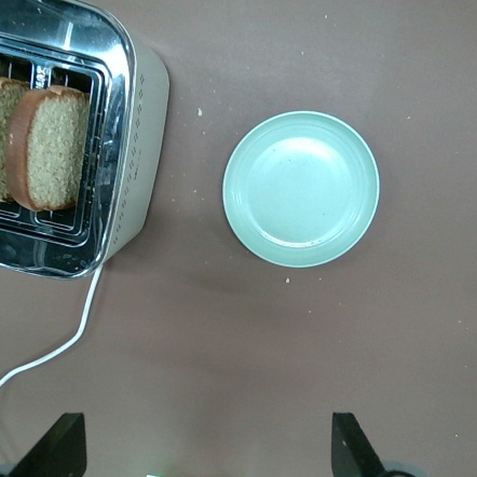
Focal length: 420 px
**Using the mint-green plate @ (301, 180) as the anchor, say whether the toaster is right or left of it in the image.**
left

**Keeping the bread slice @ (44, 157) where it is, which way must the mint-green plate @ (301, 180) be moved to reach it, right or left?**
left

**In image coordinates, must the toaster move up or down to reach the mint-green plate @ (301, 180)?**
down

